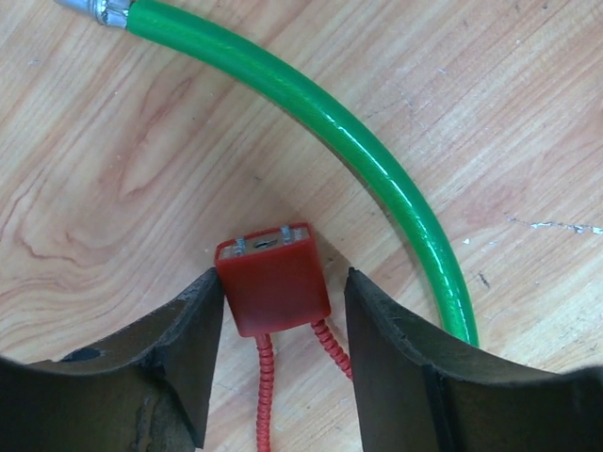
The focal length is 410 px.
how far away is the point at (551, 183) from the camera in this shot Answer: It's roughly 142 millimeters from the lens.
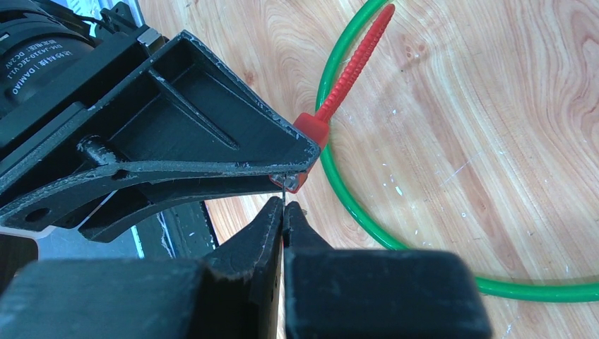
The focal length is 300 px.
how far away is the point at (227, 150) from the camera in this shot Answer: It's roughly 133 millimeters from the lens.
